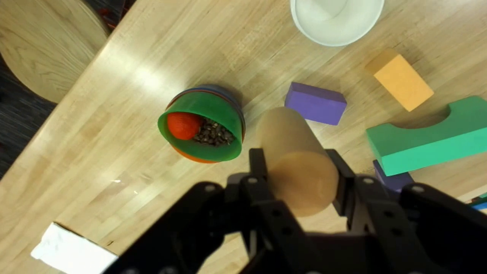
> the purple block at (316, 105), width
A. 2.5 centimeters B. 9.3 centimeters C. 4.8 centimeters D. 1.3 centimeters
C.
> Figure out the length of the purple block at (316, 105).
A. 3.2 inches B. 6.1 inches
A.
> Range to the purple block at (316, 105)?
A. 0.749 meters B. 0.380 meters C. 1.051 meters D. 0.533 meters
B.
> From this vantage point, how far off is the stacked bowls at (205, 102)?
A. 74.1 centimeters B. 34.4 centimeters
B.
